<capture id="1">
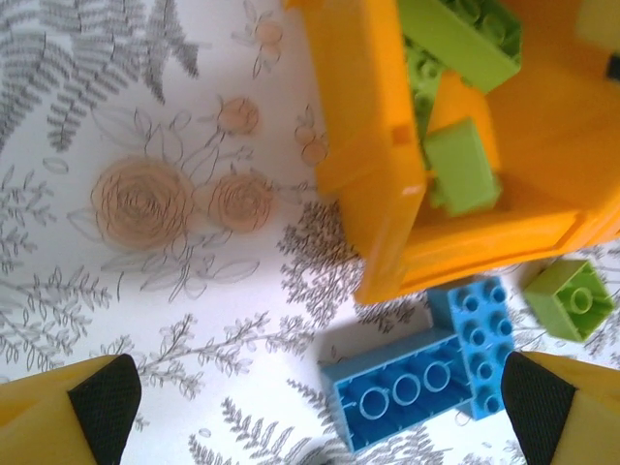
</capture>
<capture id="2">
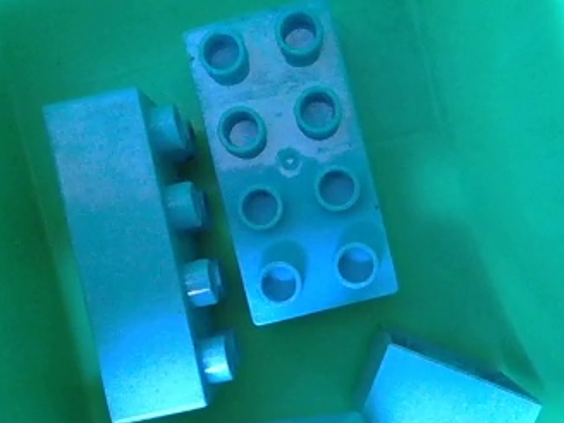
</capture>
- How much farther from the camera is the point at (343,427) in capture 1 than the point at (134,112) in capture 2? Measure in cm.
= 2.4
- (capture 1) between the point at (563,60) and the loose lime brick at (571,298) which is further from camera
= loose lime brick at (571,298)
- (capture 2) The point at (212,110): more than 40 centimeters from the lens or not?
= no
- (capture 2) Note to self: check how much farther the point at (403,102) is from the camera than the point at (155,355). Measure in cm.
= 2.8
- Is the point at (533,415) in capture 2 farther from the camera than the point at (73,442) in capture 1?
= yes
